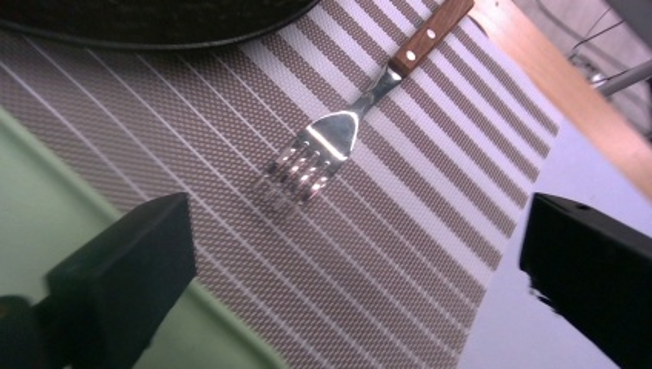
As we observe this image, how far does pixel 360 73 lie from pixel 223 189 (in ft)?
0.315

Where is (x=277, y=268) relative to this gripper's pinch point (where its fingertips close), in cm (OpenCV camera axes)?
(-2.8, 2.7, 2.0)

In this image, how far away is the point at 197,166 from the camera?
0.436 ft

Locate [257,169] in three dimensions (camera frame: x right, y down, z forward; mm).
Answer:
(-29, -6, 142)

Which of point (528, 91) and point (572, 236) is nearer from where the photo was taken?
point (572, 236)

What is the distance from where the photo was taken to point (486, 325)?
160 millimetres

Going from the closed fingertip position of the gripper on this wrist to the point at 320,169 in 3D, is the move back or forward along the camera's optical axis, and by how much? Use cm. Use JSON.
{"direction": "forward", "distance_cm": 3.9}

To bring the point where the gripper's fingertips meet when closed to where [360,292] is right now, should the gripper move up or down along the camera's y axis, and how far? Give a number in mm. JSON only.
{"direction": "down", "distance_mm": 40}

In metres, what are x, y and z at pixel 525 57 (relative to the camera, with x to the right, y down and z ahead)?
(0.153, -0.097, 0.253)

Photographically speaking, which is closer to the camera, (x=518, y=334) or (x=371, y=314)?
(x=371, y=314)

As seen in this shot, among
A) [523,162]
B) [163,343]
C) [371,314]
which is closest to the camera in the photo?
[163,343]

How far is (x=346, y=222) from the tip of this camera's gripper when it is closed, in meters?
0.039

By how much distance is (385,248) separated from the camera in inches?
6.01

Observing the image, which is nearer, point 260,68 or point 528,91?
point 260,68

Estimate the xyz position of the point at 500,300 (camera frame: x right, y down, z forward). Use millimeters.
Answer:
(88, 59, 167)

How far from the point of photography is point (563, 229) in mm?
79

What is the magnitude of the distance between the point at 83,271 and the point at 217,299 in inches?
2.85

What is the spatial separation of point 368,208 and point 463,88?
107 mm

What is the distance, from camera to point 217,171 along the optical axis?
13.5 centimetres

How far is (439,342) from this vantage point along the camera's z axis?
0.149 m

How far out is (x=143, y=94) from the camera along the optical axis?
0.133 m

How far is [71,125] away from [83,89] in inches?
0.60

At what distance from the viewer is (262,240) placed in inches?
5.27

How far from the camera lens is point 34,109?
0.118 meters

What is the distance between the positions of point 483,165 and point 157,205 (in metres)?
0.172

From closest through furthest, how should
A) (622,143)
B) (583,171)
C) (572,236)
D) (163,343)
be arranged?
(572,236), (163,343), (583,171), (622,143)

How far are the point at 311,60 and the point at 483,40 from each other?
13.4cm
